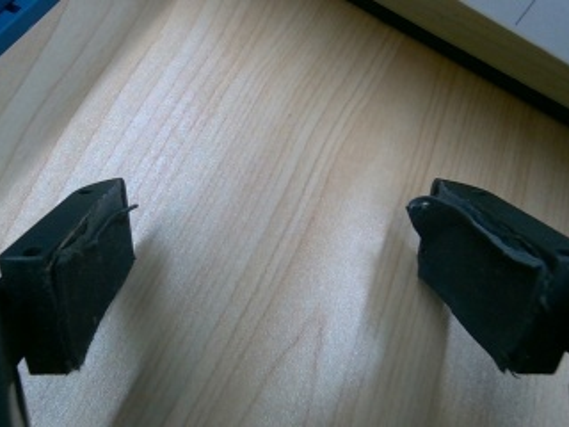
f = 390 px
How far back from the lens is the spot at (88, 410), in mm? Its depth is about 83 millimeters.
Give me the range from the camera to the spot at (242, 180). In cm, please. I'd say 11.2 centimeters.
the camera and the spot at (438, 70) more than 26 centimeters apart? No
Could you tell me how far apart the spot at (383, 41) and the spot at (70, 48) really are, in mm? Looks like 110 millimeters.
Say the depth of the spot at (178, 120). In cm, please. The spot at (178, 120) sits about 11.8 centimeters away.
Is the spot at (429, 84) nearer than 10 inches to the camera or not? Yes
